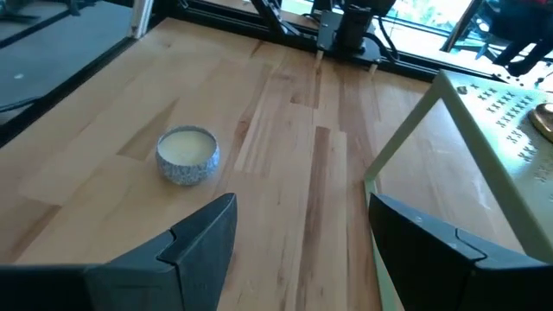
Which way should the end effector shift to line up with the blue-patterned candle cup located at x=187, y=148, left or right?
left
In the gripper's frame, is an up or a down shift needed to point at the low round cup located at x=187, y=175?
down
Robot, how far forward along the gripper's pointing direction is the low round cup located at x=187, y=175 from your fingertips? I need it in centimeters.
14.8
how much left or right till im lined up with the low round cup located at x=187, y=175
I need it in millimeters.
left by 103
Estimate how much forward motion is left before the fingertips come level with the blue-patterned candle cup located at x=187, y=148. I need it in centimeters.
17.5
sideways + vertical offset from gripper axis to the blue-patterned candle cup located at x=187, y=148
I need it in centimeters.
left by 10.9 and down by 3.7
